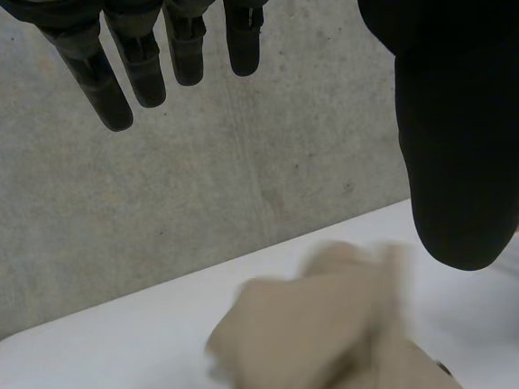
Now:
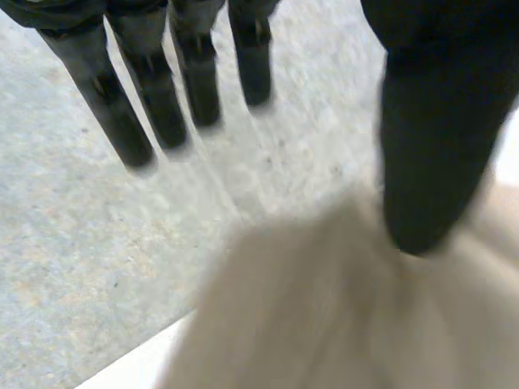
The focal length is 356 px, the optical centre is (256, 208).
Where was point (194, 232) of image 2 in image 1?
[226, 208]
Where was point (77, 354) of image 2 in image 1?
[122, 275]
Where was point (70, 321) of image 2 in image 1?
[123, 252]
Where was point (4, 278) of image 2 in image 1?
[86, 210]
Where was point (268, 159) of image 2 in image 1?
[296, 165]
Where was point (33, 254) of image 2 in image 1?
[109, 198]
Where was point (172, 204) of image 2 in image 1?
[215, 184]
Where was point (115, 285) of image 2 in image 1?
[160, 234]
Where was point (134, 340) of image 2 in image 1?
[163, 276]
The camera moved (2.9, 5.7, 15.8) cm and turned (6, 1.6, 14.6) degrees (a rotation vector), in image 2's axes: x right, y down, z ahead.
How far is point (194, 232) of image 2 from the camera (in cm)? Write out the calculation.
In image 1: (226, 208)
Lens distortion: small
Corrected for the turn = (226, 208) rotated by (-6, -1.6, -14.6) degrees = (222, 254)
Shift in x = 222 - 194 = 28 px
Pixels from centre = 222 - 256 = -34 px
Depth = (focal length × move right - pixels from centre × move ahead) / shift = (356 × 2.9 - (-34) × 15.8) / 28 = (1032.4 - (-537.2)) / 28 = 1569.6 / 28 = 56.1 cm
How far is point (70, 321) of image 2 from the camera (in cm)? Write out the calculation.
In image 1: (123, 252)
Lens distortion: small
Corrected for the turn = (123, 252) rotated by (-6, -1.6, -14.6) degrees = (129, 326)
Shift in x = 129 - 70 = 59 px
Pixels from centre = 129 - 256 = -127 px
Depth = (focal length × move right - pixels from centre × move ahead) / shift = (356 × 2.9 - (-127) × 15.8) / 59 = (1032.4 - (-2006.6)) / 59 = 3039 / 59 = 51.5 cm
